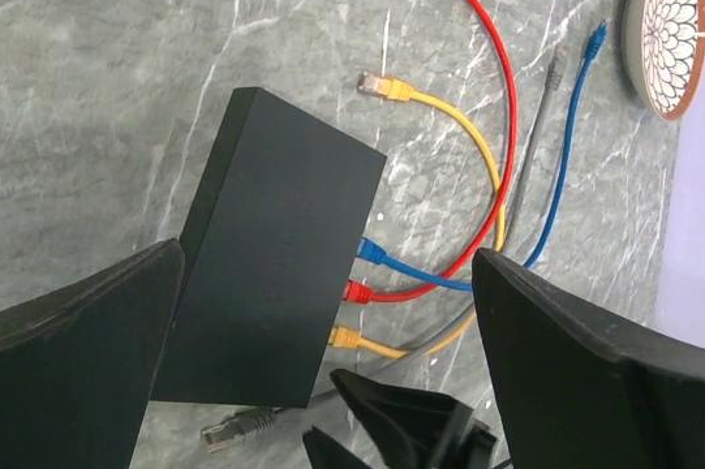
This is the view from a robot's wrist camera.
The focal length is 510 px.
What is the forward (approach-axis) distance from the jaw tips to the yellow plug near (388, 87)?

0.182 m

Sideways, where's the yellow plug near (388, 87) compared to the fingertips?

Right 0.032 m

